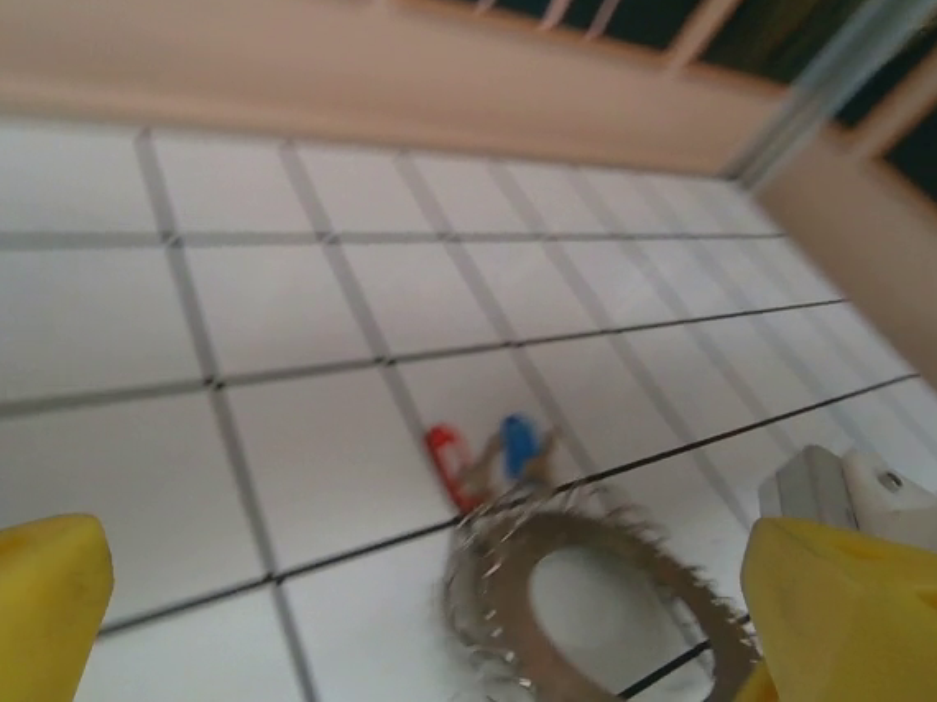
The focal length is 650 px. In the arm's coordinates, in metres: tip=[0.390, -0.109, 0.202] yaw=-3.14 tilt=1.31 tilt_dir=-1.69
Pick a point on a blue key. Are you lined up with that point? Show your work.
Blue key: pixel (516, 443)
Spot straight below the gripper: below the picture
Offset right in the picture ≈ 0.137 m
Offset up in the picture ≈ 0.178 m
Picture right, in the arm's axes = (cos(yaw), sin(yaw)) = (cos(-3.14), sin(-3.14)) = (-1.000, -0.002)
Picture up, in the arm's axes = (-sin(yaw), cos(yaw)) = (0.002, -1.000)
Move = offset right · picture right + offset up · picture up = 0.137 · (-1.000, -0.002) + 0.178 · (0.002, -1.000) = (-0.137, -0.178) m
New position = tip + move = (0.390, -0.109) + (-0.137, -0.178) = (0.253, -0.287) m
Length of the move = √((-0.137)² + (-0.178)²) = 0.225 m
Lined up (within 0.02 m)? 0.225 ≥ 0.02, so no
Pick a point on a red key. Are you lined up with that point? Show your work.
Red key: pixel (447, 461)
Spot straight below the gripper: below the picture
Offset right in the picture ≈ 0.094 m
Offset up in the picture ≈ 0.155 m
Picture right, in the arm's axes = (cos(yaw), sin(yaw)) = (cos(-3.14), sin(-3.14)) = (-1.000, -0.002)
Picture up, in the arm's axes = (-sin(yaw), cos(yaw)) = (0.002, -1.000)
Move = offset right · picture right + offset up · picture up = 0.094 · (-1.000, -0.002) + 0.155 · (0.002, -1.000) = (-0.094, -0.155) m
New position = tip + move = (0.390, -0.109) + (-0.094, -0.155) = (0.296, -0.264) m
Length of the move = √((-0.094)² + (-0.155)²) = 0.181 m
Lined up (within 0.02 m)? 0.181 ≥ 0.02, so no
